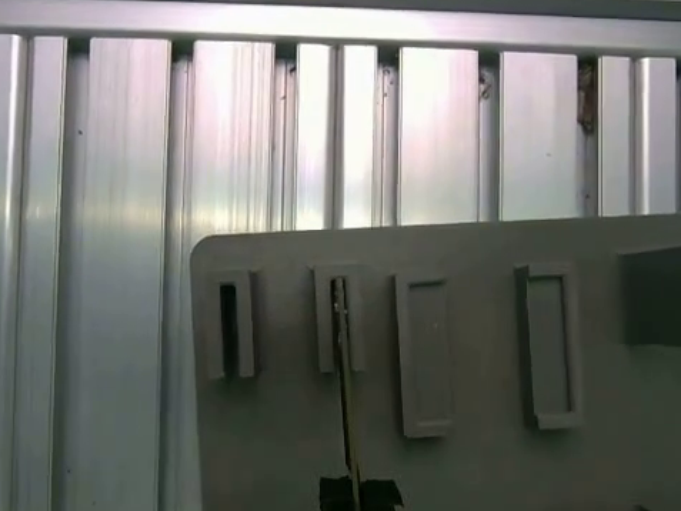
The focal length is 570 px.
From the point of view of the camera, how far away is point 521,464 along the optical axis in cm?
20.5

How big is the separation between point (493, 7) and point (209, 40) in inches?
4.43

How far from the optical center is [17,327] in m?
0.206

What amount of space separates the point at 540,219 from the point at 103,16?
18.5 centimetres

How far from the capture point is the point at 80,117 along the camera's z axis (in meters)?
0.217

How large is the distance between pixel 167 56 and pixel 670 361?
0.731ft

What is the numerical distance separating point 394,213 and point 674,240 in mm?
107

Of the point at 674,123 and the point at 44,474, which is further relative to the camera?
the point at 674,123

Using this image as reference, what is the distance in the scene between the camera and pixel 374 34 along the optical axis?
22.4 centimetres

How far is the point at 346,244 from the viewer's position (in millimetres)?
207

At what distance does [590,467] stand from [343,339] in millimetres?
108

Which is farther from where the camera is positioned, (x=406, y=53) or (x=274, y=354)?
(x=406, y=53)

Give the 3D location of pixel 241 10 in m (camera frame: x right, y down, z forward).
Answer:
(-0.038, -0.095, 0.221)

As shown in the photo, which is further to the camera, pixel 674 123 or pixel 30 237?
pixel 674 123

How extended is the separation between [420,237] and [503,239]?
0.101ft

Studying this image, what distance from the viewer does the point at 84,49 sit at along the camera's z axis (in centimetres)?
21.9

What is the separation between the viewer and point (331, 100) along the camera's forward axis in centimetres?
22.2

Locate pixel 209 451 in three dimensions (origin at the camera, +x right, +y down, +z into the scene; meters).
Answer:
(-0.047, 0.071, 0.198)

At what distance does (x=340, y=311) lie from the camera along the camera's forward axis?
183mm

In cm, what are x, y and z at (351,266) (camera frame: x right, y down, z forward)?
(0.4, 0.4, 19.1)

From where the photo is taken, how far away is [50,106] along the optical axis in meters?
0.214
